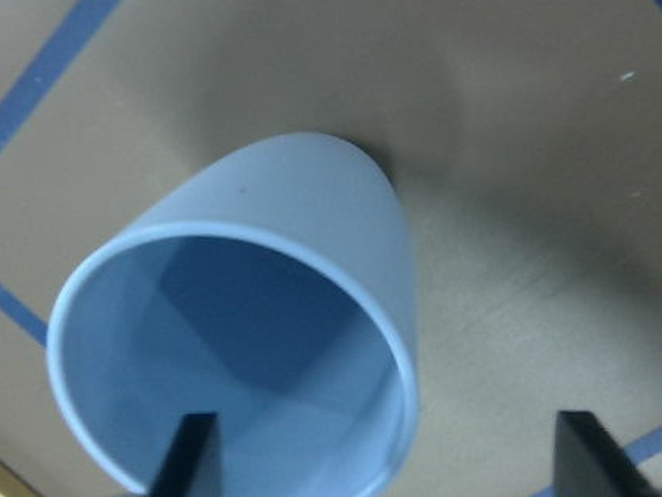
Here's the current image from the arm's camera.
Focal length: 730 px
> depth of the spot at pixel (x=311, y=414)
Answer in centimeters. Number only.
19.6
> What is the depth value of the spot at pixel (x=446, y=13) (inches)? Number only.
8.2
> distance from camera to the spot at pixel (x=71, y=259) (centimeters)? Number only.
26.4
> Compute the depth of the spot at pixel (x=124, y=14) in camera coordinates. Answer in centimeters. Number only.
22.2
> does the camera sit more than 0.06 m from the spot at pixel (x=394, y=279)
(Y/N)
Y.
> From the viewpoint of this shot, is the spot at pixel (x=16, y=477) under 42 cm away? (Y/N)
Y.
